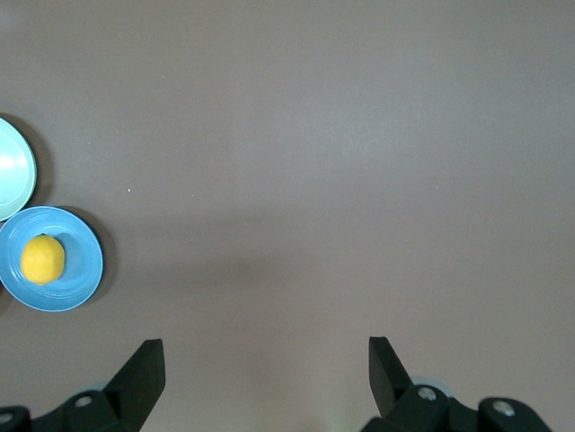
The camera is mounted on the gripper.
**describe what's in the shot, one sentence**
A yellow lemon sits on a blue plate beside a partly cropped mint-green dish on a plain grey surface, with black gripper fingers at the bottom edge.

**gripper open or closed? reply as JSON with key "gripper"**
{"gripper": "open"}

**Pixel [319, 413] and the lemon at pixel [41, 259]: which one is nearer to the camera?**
lemon at pixel [41, 259]

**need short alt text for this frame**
Lemon on a blue plate

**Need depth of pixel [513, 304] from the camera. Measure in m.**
0.659

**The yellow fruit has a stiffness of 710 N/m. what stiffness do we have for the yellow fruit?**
The yellow fruit's stiffness is 710 N/m.

